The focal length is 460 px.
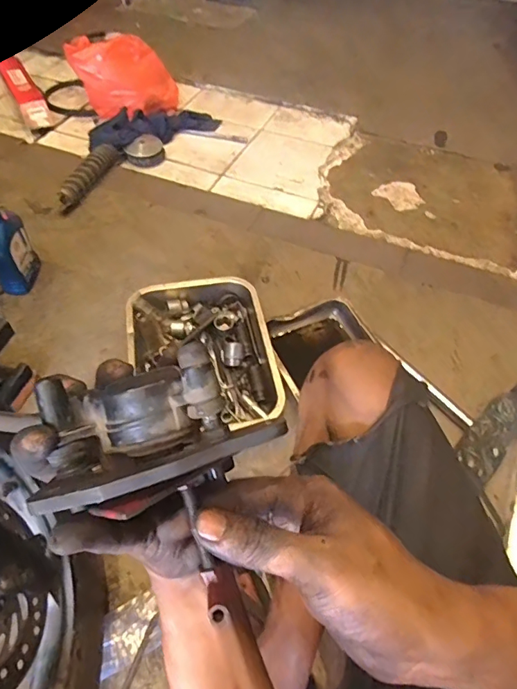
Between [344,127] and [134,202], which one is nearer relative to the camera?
[134,202]

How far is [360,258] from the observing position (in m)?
1.202

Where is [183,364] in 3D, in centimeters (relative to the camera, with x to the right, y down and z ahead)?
(-3.3, 0.9, 20.7)

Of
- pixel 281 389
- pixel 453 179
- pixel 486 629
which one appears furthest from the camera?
pixel 453 179

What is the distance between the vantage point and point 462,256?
122.1 cm

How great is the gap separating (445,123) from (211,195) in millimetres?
1085

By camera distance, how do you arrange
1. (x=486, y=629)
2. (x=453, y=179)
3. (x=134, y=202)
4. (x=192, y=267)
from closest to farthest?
1. (x=486, y=629)
2. (x=192, y=267)
3. (x=134, y=202)
4. (x=453, y=179)

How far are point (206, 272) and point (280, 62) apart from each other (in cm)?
139.8

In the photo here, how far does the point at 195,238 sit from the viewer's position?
1230 millimetres

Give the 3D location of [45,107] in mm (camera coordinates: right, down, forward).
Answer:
(-722, -805, 1564)

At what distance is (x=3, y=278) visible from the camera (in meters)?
1.031

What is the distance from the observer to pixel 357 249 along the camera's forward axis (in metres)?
1.217

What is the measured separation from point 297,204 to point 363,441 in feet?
3.458

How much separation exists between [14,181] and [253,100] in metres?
0.968

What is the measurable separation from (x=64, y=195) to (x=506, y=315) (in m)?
1.176

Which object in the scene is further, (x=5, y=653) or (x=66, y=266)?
(x=66, y=266)

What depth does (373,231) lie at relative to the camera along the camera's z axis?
4.179ft

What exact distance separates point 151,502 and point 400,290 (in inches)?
40.89

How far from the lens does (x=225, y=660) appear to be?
0.974 ft

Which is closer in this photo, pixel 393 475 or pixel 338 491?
pixel 338 491

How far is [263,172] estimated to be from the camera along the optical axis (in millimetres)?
1491

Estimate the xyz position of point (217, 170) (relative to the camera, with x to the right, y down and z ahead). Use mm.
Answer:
(-133, -560, 1488)

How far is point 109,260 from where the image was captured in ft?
3.822
